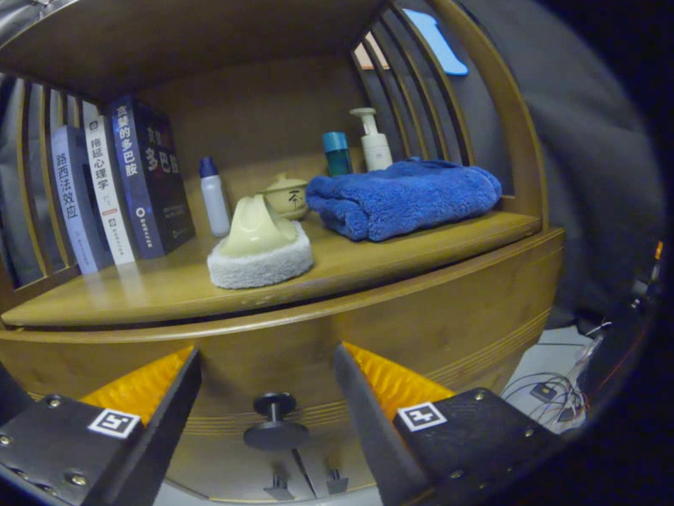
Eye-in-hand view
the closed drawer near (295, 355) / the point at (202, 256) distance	18.6cm
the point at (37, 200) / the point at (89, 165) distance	10.8cm
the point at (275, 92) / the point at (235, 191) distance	23.8cm
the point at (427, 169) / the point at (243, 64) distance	42.3cm
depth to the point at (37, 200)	18.5cm
